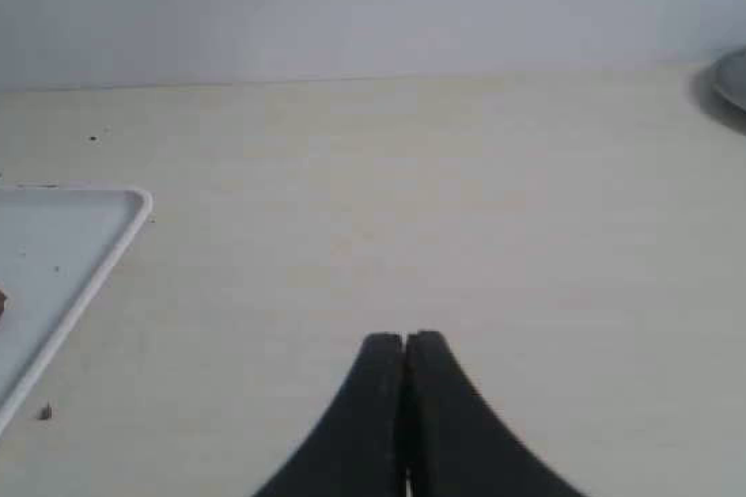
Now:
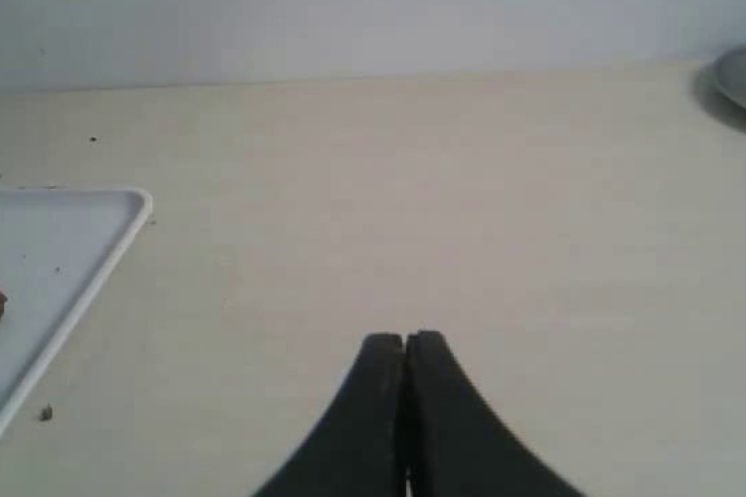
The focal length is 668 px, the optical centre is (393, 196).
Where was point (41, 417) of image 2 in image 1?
[40, 417]
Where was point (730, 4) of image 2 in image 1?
[730, 7]
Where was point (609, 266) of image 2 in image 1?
[609, 268]
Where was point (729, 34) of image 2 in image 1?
[728, 36]
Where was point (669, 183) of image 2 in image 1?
[668, 185]
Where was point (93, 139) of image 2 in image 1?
[92, 138]
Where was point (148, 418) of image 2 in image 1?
[148, 419]
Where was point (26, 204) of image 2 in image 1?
[25, 203]
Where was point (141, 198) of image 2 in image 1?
[141, 198]
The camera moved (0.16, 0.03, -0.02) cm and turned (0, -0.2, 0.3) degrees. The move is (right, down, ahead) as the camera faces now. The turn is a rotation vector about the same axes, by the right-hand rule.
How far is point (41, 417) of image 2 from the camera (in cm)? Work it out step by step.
In image 1: (40, 417)
Lens distortion: small
Corrected for the turn = (40, 417) rotated by (0, 0.2, -0.3) degrees = (44, 418)
Parallax in x = 44 - 41 = 3 px, too small to triangulate
Estimated depth ≈ 34.2 cm
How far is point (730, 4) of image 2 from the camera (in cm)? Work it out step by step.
In image 1: (730, 7)
Lens distortion: small
Corrected for the turn = (730, 7) rotated by (0, 0.2, -0.3) degrees = (732, 5)
Parallax in x = 732 - 730 = 2 px, too small to triangulate
Estimated depth ≈ 61.8 cm
